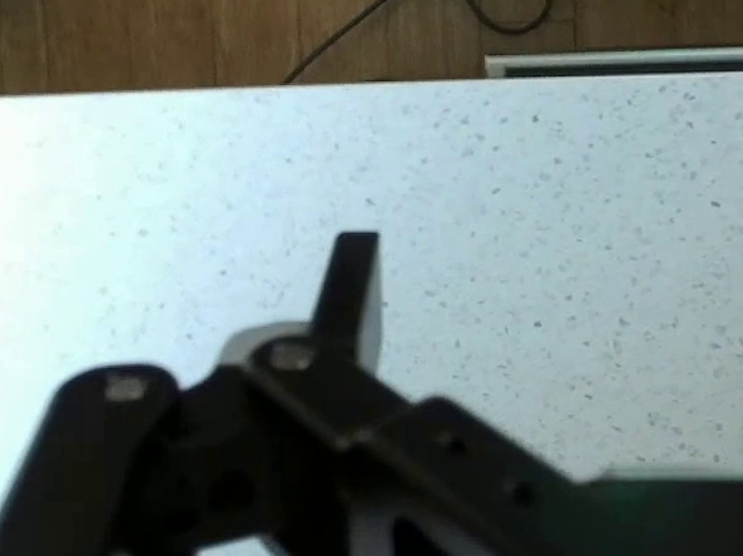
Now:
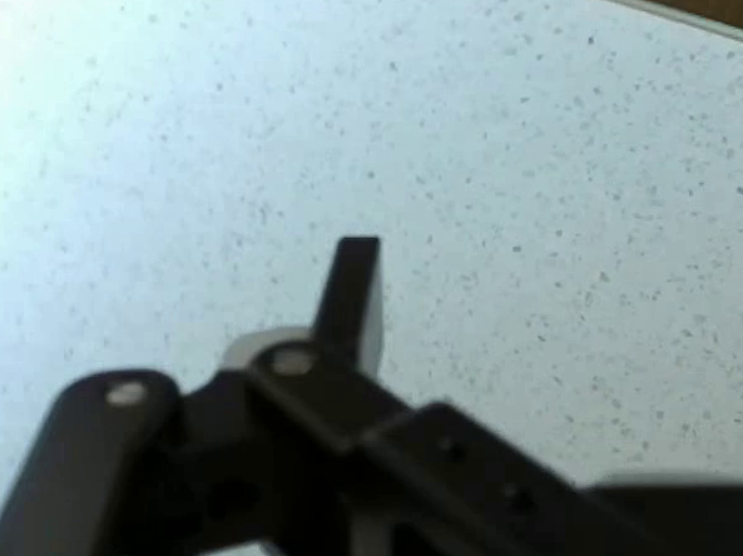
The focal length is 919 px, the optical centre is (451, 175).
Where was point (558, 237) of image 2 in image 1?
[569, 301]
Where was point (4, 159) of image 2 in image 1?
hidden
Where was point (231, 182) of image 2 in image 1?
hidden
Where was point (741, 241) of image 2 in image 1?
[732, 248]
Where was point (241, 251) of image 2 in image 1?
hidden
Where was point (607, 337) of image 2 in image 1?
[646, 374]
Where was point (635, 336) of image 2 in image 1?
[671, 364]
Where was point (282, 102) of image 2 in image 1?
[283, 265]
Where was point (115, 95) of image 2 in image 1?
[133, 311]
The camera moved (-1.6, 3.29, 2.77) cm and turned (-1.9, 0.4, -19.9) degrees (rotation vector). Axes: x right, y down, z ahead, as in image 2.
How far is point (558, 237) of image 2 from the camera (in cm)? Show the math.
Match in image 1: (569, 301)
Lens distortion: small
Without the rotation = (569, 301) rotated by (1.9, -0.4, 19.9) degrees = (518, 302)
Shift in y = 302 - 237 = 65 px
Pixels from centre = 302 - 175 = 127 px
Depth = (focal length * move down - pixels from centre * move ahead) / shift = (919 * 3.29 - 127 * 2.77) / 65 = (3023.51 - 351.79) / 65 = 2671.72 / 65 = 41.1 cm
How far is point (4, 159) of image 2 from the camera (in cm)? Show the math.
Match in image 1: hidden, so can't triangulate
Estimated depth ≈ 45.5 cm
